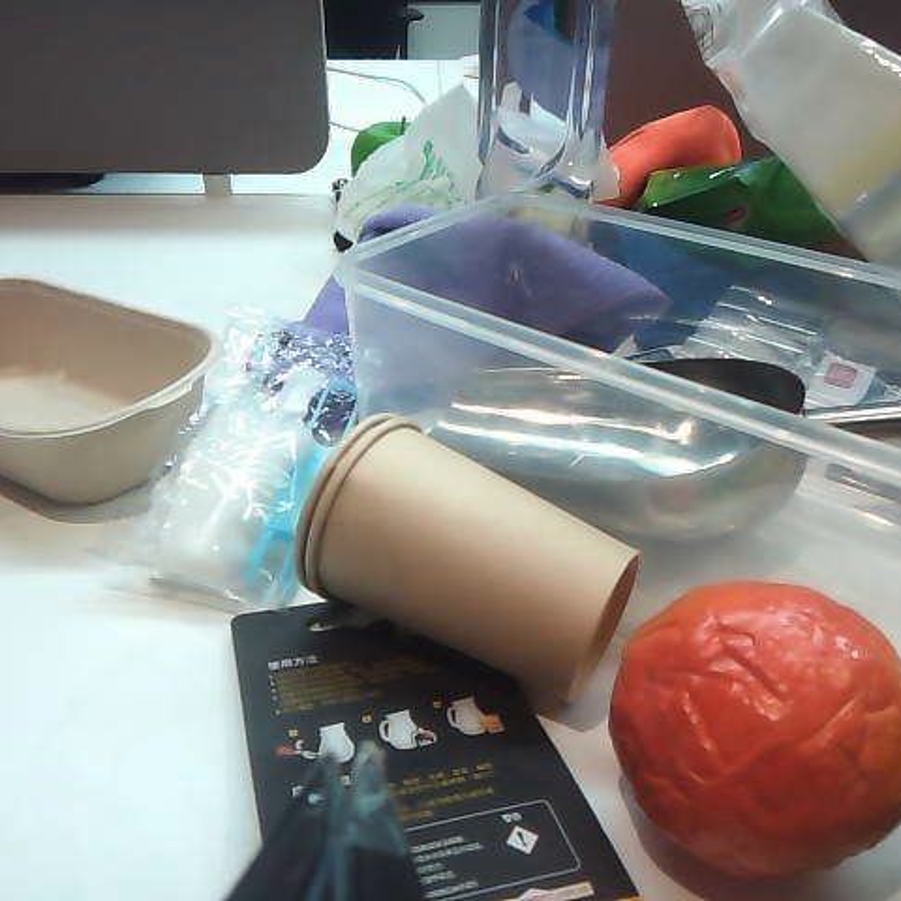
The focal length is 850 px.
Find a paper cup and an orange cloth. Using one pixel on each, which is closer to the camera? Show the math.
Paper cup: at (415, 535), depth ≈ 27.1 cm
Orange cloth: at (701, 136), depth ≈ 56.1 cm
Compare the depths: 27.1 < 56.1
Answer: paper cup
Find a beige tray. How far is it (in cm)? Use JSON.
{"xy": [62, 389], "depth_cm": 45.7}
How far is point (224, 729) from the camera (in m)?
0.275
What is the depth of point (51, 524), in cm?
36.3
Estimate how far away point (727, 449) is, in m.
0.254
